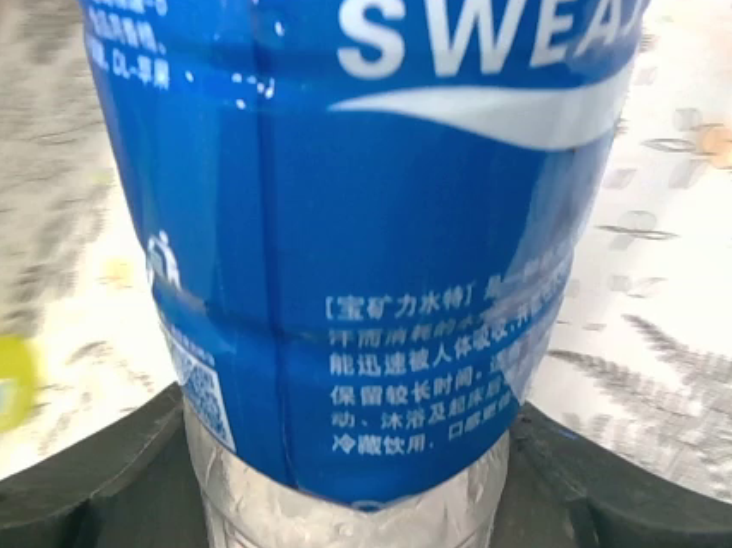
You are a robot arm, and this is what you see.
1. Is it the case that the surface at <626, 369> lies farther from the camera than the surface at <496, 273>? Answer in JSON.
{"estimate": true}
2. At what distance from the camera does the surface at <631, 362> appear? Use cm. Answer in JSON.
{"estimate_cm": 21.2}
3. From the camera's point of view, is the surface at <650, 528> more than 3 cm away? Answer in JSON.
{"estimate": true}
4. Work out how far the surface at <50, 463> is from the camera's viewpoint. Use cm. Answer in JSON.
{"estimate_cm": 8.6}
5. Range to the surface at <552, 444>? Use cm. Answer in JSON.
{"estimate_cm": 9.7}
